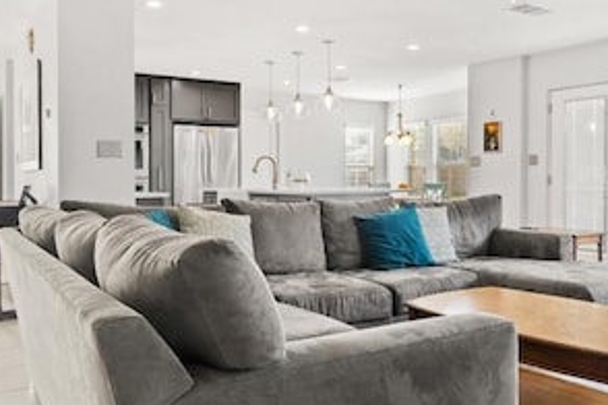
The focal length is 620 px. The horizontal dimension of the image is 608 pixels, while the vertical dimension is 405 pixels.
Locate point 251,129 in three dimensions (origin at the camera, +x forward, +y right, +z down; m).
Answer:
(9.48, -0.74, -1.11)

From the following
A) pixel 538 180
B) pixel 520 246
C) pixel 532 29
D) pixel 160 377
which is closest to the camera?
pixel 160 377

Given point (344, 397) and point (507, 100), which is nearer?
point (344, 397)

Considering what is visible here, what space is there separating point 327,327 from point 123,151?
8.94 feet

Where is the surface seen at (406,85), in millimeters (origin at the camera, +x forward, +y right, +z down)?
(9075, 1556, -1746)

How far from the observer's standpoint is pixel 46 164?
4.80 m

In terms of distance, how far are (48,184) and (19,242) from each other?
243cm

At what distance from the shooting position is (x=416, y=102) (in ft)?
33.4

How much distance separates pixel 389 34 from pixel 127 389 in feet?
17.1

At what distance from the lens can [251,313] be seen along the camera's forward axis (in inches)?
51.4

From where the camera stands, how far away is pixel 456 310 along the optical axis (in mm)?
2605

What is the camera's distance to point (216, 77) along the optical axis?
854 centimetres

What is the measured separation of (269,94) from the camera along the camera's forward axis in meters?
9.53

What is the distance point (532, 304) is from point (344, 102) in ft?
26.3

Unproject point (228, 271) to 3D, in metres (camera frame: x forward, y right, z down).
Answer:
(1.30, -0.15, 0.14)

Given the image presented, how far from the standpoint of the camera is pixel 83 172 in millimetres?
4479

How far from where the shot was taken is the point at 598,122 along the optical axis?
5.95m

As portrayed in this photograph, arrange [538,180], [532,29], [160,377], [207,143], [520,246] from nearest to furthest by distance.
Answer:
[160,377], [520,246], [532,29], [538,180], [207,143]

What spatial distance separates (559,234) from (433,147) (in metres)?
5.79

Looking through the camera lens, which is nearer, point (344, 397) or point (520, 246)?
point (344, 397)

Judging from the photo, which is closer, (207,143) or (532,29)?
(532,29)

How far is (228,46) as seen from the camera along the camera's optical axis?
21.4 ft

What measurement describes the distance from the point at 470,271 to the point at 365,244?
0.70 m
